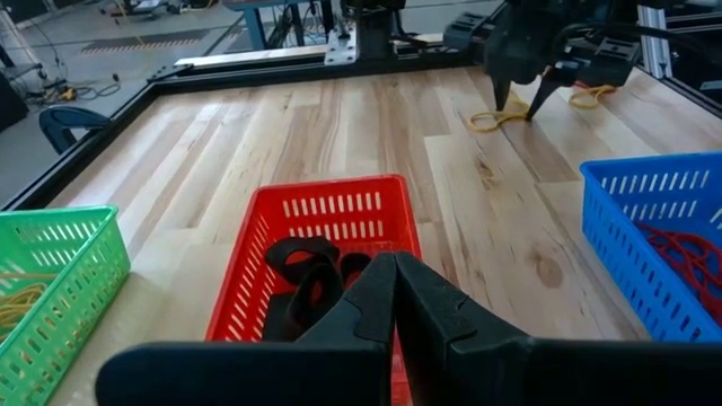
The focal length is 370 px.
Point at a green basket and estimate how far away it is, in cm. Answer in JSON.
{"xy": [63, 241], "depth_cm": 28.9}
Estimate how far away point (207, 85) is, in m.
0.592
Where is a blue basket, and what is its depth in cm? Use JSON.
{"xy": [658, 191], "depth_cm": 26.5}
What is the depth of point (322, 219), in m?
0.284
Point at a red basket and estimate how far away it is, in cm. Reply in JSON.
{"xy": [354, 210], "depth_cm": 28.2}
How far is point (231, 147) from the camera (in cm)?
44.5
